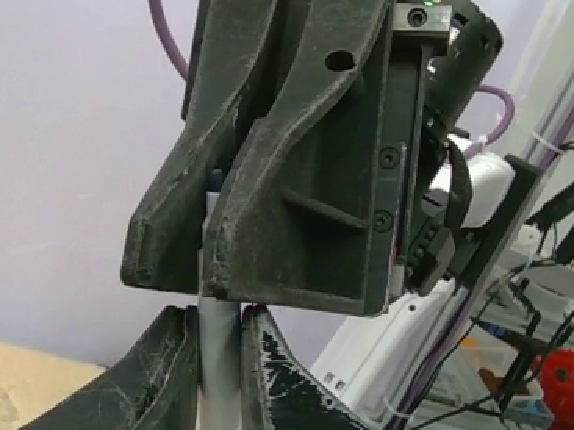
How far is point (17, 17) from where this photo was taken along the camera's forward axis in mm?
646

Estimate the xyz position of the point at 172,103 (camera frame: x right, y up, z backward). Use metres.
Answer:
(-0.121, 0.117, -0.705)

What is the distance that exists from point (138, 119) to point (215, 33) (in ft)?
1.78

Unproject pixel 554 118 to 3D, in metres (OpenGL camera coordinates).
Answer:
(0.299, 0.109, -0.770)

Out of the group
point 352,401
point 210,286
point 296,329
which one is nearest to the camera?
point 210,286

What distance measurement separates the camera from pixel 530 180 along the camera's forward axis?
21.04 inches

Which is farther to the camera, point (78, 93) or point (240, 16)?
point (78, 93)

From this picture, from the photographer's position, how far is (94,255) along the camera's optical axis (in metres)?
0.76

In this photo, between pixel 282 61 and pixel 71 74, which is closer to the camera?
pixel 282 61

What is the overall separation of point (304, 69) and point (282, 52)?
1.8 centimetres

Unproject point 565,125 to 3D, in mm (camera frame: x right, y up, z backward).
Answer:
(311, 100, -768)

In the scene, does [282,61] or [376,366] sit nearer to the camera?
[282,61]

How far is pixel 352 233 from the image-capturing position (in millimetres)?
181

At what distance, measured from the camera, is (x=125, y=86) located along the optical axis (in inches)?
27.17

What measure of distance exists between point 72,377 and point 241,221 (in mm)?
677

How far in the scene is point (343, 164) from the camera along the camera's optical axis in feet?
0.61

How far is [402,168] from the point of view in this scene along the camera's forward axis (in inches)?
7.52

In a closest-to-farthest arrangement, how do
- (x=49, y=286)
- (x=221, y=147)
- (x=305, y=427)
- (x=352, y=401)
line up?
(x=305, y=427) < (x=221, y=147) < (x=352, y=401) < (x=49, y=286)

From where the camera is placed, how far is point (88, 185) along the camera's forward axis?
725 millimetres

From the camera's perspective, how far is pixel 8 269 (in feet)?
2.45

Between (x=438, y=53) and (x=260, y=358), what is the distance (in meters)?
0.14

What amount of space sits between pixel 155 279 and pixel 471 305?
744mm
